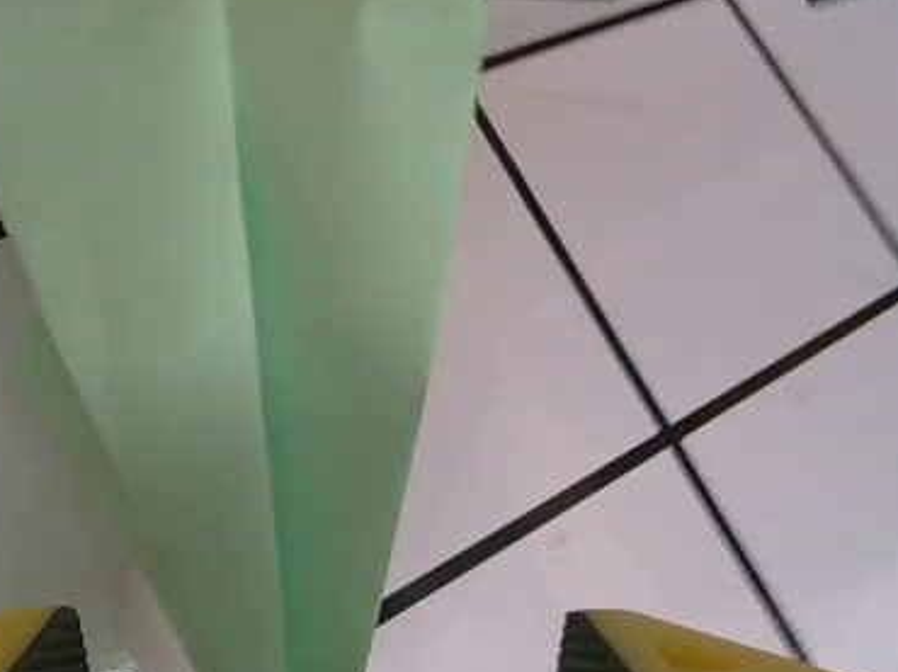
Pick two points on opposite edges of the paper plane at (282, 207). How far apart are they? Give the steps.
Physical span ≈ 6.8 cm
Edge pixels: (41, 316), (471, 124)
Apparent span = √((471 − 41)² + (316 − 124)²) = 471 px
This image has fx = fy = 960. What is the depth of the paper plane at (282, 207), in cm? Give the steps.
Depth = focal length × physical span / apparent span = 960 × 6.8 / 471 = 13.9 cm
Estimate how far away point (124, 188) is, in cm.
14.0
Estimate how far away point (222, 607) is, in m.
0.133
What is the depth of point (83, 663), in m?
0.095
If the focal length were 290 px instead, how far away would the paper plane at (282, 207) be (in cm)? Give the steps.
Depth = focal length × physical span / apparent span = 290 × 6.8 / 471 = 4.2 cm
